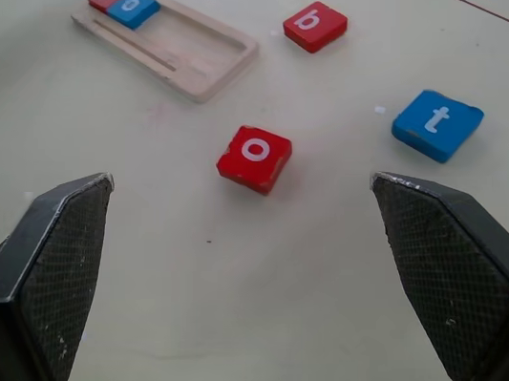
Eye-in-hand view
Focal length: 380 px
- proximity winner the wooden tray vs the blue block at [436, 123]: The blue block
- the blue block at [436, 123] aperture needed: 2.9 cm
